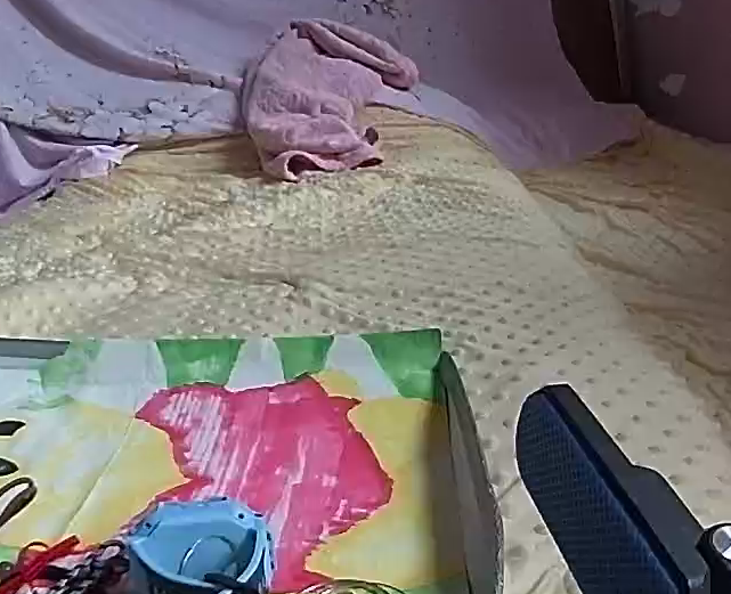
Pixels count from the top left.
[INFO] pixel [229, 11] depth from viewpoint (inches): 60
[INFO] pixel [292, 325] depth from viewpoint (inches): 21
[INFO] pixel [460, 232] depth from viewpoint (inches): 30
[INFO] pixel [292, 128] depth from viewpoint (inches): 47
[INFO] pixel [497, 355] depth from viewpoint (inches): 19
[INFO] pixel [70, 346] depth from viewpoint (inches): 17
